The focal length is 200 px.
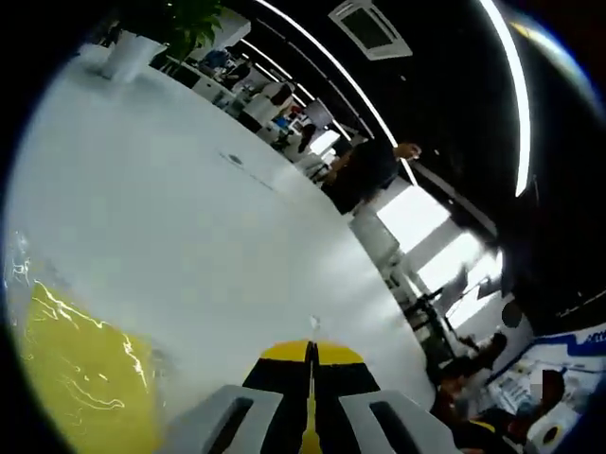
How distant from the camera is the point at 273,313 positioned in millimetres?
193

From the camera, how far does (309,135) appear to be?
97.95 inches

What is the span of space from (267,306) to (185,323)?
0.305 feet

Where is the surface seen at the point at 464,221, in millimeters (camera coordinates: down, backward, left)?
(-600, -3756, -3589)

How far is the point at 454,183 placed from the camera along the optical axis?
10.767 feet

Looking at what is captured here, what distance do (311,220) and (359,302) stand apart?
24.9 cm

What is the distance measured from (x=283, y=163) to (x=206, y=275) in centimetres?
79.4

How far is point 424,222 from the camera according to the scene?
14.600 ft

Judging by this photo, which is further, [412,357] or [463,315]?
[463,315]

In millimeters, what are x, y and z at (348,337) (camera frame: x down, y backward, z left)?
(134, -274, -53)

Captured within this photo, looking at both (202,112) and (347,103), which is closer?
(202,112)

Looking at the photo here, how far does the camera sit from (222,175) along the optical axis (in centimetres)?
30.3

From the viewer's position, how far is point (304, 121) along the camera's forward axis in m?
2.82

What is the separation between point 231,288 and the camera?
172 millimetres

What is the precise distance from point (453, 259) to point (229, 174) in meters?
4.73

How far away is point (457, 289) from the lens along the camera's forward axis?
769mm

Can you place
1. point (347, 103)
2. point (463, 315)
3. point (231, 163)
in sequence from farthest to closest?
point (347, 103) > point (463, 315) > point (231, 163)
